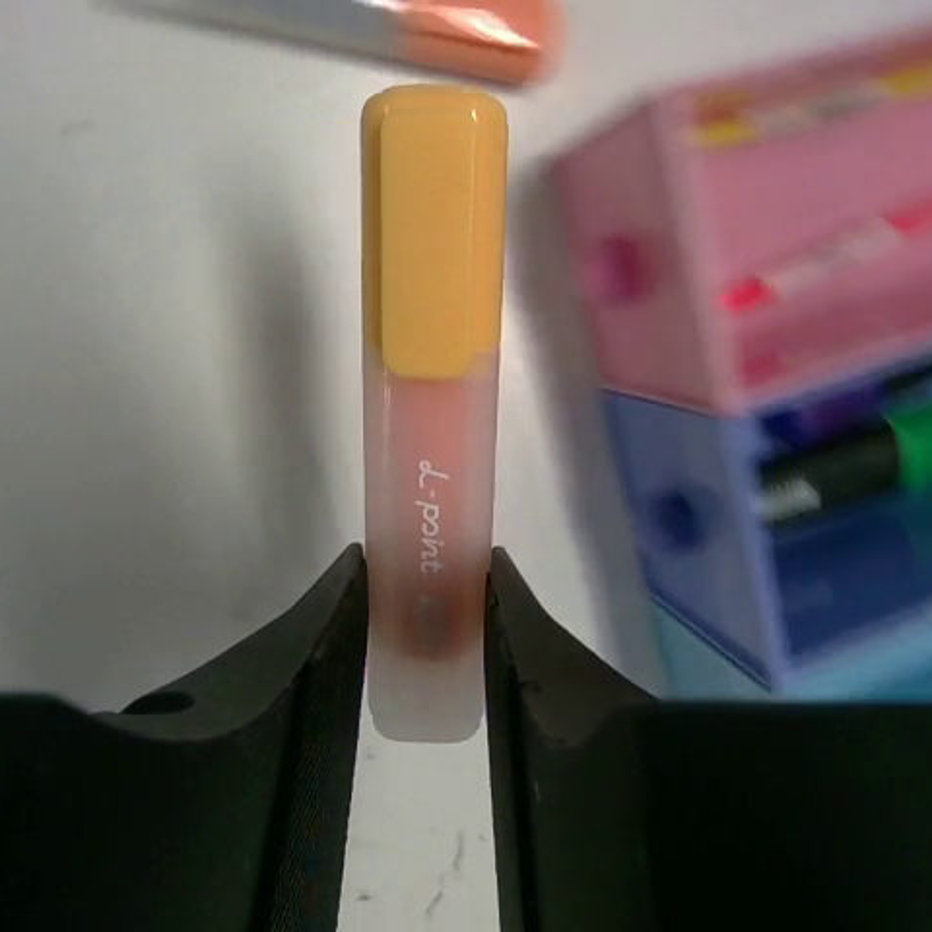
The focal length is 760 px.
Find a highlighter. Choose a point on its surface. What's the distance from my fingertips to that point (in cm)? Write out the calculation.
Where the fingertips would meet: pixel (427, 562), depth ≈ 14.9 cm
Highlighter: pixel (432, 140), depth ≈ 10.9 cm
Forward = object depth − fingertip depth = 10.9 − 14.9 = -4.0 cm
Right of the fingertips ≈ 0.2 cm
Down from the fingertips ≈ -6.5 cm
Straight-line distance = √(forward² + right² + down²) = √((-4.0)² + 0.2² + (-6.5)²) = 7.6 cm
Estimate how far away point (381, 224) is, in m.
0.11
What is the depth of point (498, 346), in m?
0.13
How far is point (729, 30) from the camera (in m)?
0.23
